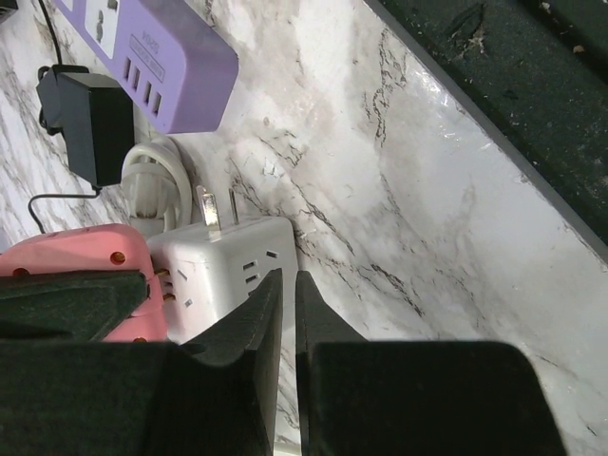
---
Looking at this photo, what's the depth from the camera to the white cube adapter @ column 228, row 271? roughly 16 centimetres
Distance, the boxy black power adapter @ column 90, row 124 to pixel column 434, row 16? roughly 22 centimetres
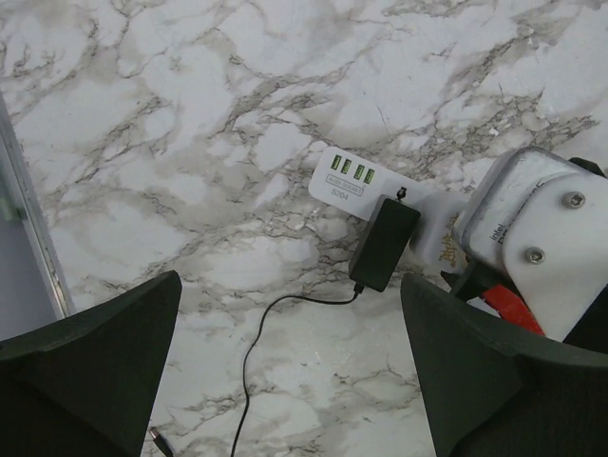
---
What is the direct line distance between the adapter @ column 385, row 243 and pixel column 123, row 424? roughly 22 centimetres
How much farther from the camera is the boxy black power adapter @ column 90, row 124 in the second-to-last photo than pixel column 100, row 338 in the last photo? 16 centimetres
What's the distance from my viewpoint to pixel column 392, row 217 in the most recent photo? roughly 28 centimetres
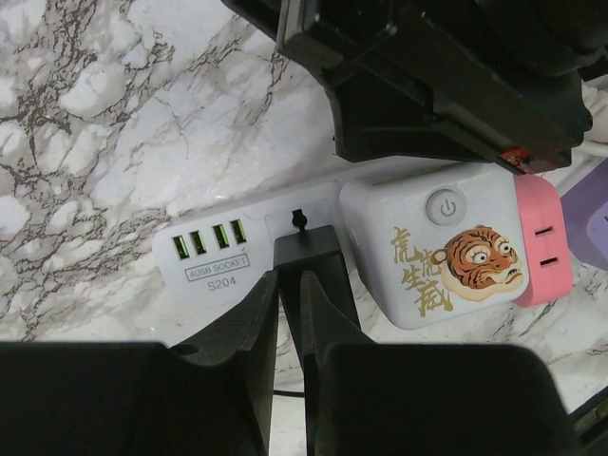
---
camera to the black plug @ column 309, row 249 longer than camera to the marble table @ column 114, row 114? no
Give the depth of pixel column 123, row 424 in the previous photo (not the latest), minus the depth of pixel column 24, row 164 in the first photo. -38 centimetres
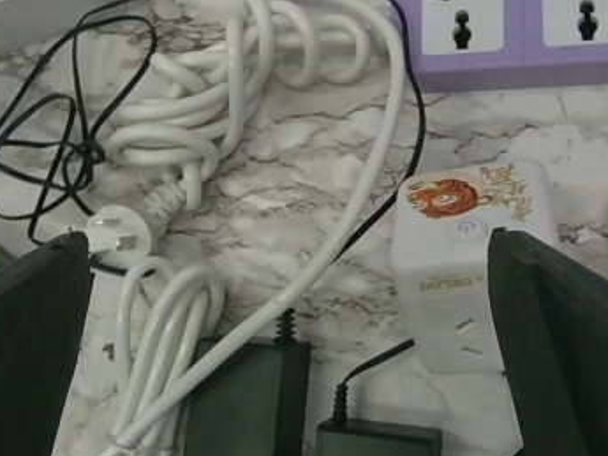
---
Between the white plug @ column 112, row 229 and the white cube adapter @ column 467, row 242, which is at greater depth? the white plug
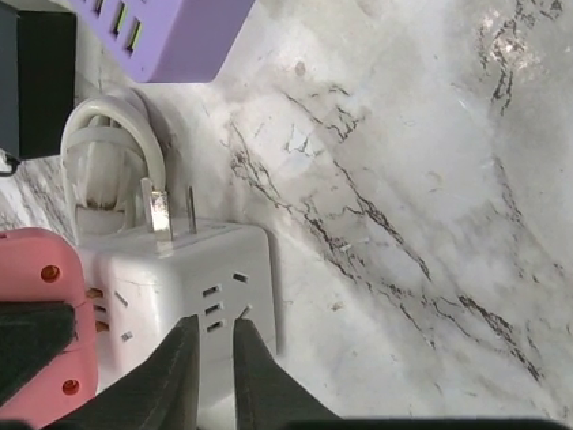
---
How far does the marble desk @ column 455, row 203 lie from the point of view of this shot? roughly 16 centimetres
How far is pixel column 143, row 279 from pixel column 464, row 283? roughly 10 centimetres
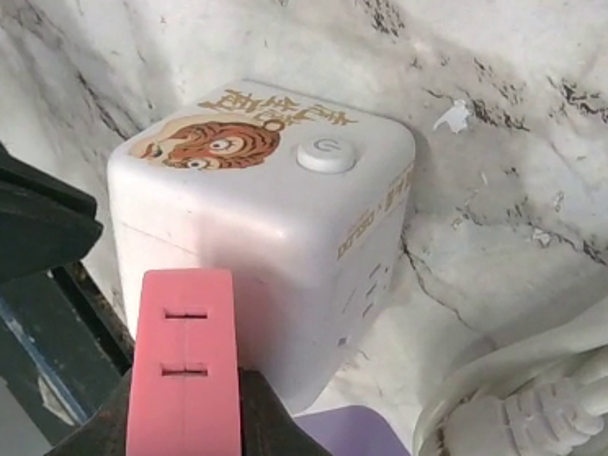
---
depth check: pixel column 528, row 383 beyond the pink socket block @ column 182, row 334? yes
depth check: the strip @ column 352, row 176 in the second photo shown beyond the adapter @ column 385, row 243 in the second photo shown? yes
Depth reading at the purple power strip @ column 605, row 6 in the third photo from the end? roughly 26 centimetres
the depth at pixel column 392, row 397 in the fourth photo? roughly 31 centimetres
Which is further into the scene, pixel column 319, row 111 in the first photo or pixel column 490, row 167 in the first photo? pixel column 319, row 111 in the first photo
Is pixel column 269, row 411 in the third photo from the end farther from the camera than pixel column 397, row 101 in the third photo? yes
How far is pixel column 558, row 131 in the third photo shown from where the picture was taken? roughly 8 centimetres
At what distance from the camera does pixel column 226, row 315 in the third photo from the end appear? roughly 34 centimetres
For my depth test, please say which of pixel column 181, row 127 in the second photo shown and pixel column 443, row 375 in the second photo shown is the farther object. pixel column 181, row 127 in the second photo shown
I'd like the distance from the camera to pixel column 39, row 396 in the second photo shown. roughly 7 centimetres
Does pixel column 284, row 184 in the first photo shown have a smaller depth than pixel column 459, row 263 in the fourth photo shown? yes
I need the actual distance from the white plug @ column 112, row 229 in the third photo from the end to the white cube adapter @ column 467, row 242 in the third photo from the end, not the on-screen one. roughly 17 centimetres
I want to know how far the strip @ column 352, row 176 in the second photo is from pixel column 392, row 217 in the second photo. roughly 7 centimetres
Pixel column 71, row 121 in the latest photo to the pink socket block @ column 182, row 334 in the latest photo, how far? roughly 15 centimetres
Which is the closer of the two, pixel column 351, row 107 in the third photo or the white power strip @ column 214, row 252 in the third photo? pixel column 351, row 107 in the third photo
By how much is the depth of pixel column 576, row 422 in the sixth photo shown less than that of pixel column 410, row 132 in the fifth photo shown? 2 centimetres
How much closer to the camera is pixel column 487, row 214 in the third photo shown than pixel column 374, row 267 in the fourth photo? 18 centimetres
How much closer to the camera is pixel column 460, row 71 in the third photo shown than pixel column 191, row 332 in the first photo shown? 11 centimetres
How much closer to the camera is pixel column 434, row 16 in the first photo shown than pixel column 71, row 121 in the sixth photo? 9 centimetres
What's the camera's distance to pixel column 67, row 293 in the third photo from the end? roughly 14 centimetres
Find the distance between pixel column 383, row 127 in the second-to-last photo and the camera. roughly 17 centimetres
